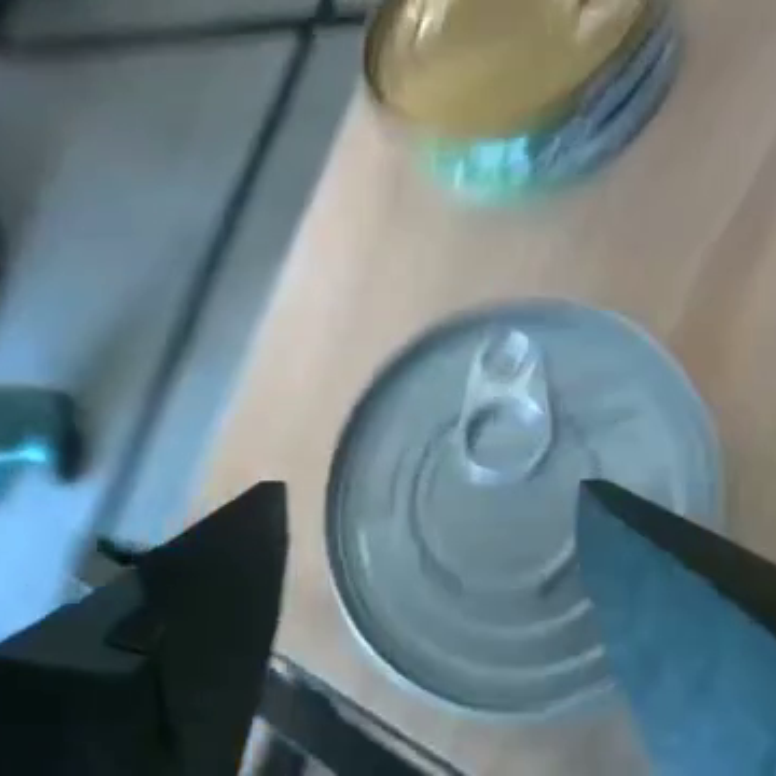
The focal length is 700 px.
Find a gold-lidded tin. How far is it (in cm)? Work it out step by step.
Pixel: (524, 85)
Endpoints: (376, 100), (662, 100)
Apparent size = 662 - 376 = 286 px
Actual size ≈ 8.0 cm
Distance = focal length · actual size / apparent size = 700 · 8.0 / 286 = 19.6 cm
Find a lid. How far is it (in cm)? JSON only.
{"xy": [481, 63], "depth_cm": 18.9}
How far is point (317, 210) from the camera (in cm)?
24.9
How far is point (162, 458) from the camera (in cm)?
175.7
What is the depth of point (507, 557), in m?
0.151
